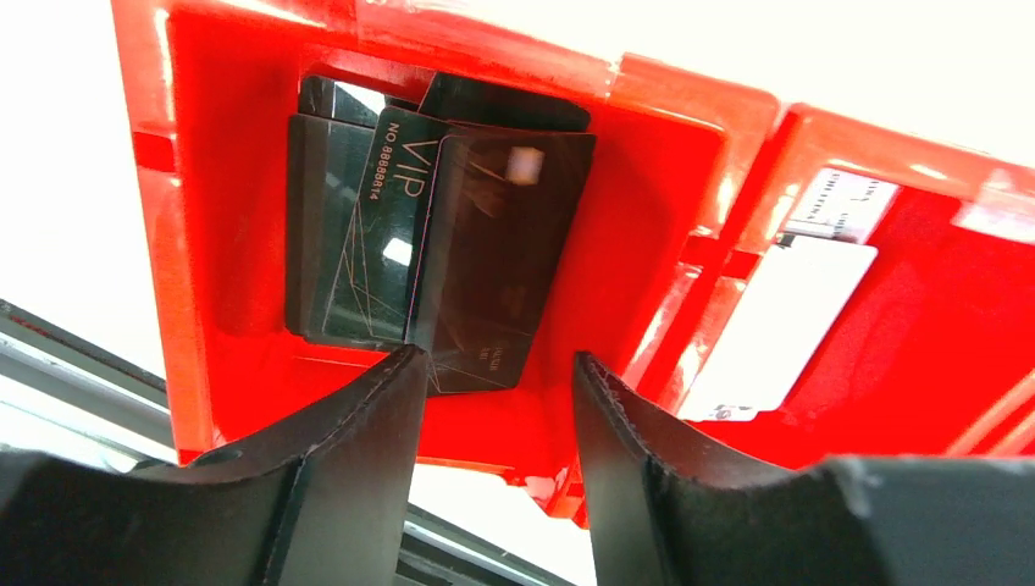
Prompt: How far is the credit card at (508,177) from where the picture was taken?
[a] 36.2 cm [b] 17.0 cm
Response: [b] 17.0 cm

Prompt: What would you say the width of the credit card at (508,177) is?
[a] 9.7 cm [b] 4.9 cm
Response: [b] 4.9 cm

